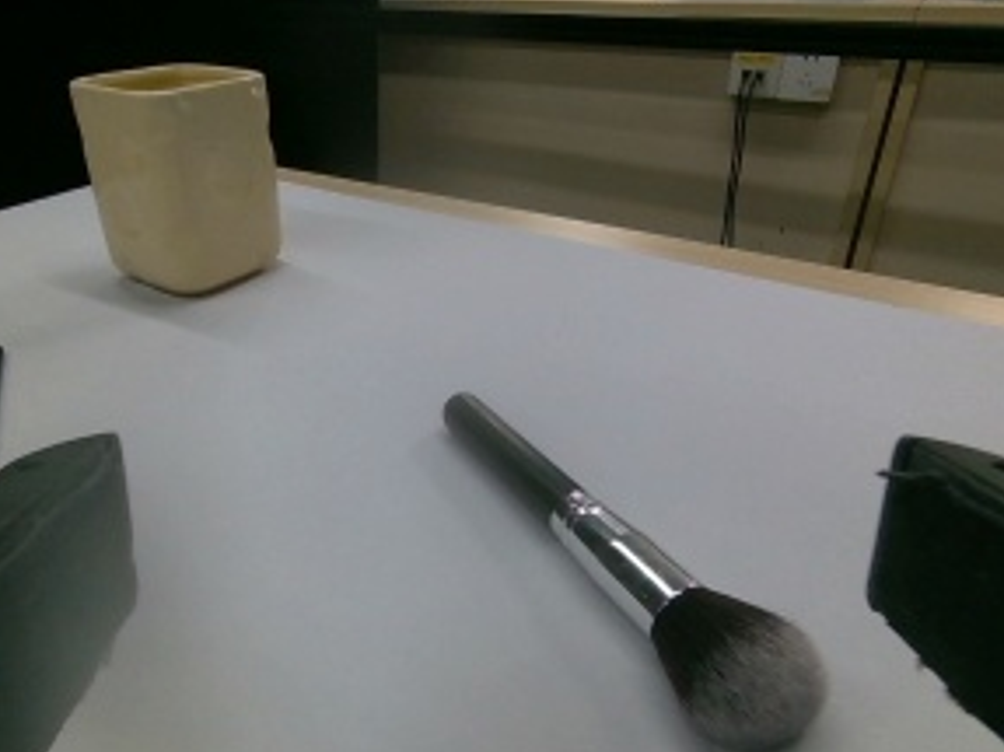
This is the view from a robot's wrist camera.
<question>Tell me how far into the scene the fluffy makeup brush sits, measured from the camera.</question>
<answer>206 mm</answer>
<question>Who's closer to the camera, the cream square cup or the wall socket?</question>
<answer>The cream square cup</answer>
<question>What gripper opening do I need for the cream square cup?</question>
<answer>94 mm</answer>
